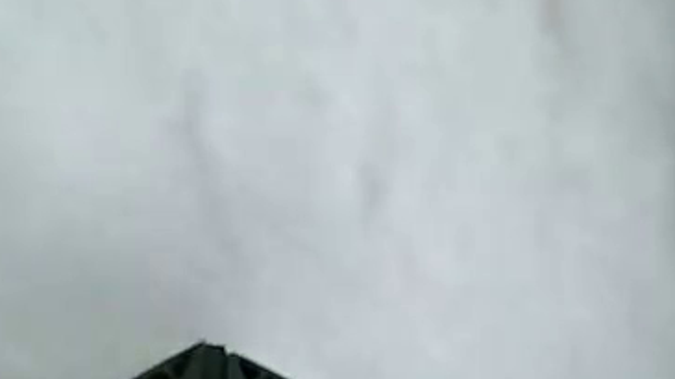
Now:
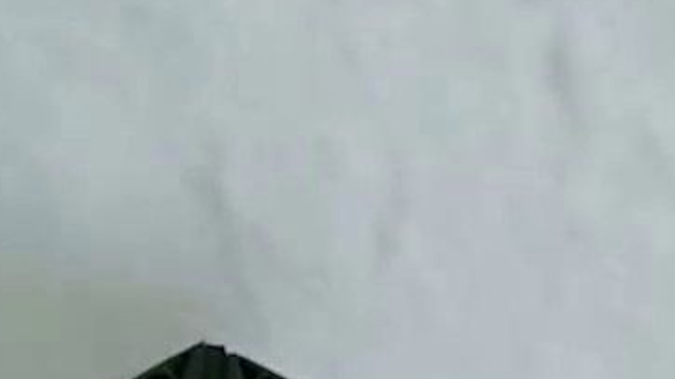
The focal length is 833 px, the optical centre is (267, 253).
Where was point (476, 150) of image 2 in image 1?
[466, 96]
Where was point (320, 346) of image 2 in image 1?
[311, 299]
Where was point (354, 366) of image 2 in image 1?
[345, 319]
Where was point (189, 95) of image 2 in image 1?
[170, 42]
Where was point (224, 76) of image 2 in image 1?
[206, 22]
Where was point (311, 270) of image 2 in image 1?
[300, 222]
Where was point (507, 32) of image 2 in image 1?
out of view
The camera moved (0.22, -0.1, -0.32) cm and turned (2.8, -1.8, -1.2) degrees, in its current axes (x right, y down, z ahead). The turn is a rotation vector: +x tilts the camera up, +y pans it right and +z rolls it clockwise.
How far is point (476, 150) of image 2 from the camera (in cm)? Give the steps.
Match in image 1: (466, 96)
Lens distortion: small
Corrected for the turn = (466, 96) rotated by (-2.8, 1.8, 1.2) degrees = (495, 141)
Parallax in x = 495 - 476 = 19 px
Pixels from centre = 495 - 267 = 228 px
Depth = (focal length · move right - pixels from centre · move ahead) / parallax = (833 · 0.22 - 228 · (-0.32)) / 19 = (183.26 - (-72.96)) / 19 = 256.22 / 19 = 13.5 cm
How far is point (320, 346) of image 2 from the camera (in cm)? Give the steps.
Match in image 1: (311, 299)
Lens distortion: small
Corrected for the turn = (311, 299) rotated by (-2.8, 1.8, 1.2) degrees = (336, 341)
Parallax in x = 336 - 320 = 16 px
Pixels from centre = 336 - 267 = 69 px
Depth = (focal length · move right - pixels from centre · move ahead) / parallax = (833 · 0.22 - 69 · (-0.32)) / 16 = (183.26 - (-22.08)) / 16 = 205.34 / 16 = 12.8 cm
